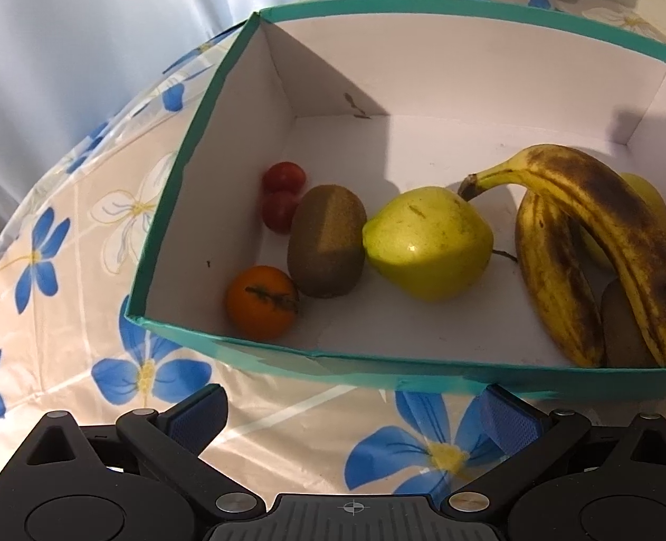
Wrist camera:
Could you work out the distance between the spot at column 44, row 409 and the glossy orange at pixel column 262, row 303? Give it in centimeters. 23.3 centimeters
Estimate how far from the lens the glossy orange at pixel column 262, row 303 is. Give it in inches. 8.2 inches
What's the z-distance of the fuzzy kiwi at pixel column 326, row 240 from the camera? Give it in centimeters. 21.4 centimeters
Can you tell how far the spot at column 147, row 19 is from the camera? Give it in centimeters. 34.4 centimeters
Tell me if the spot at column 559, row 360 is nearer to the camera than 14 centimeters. no
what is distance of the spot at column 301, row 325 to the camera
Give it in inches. 9.3 inches
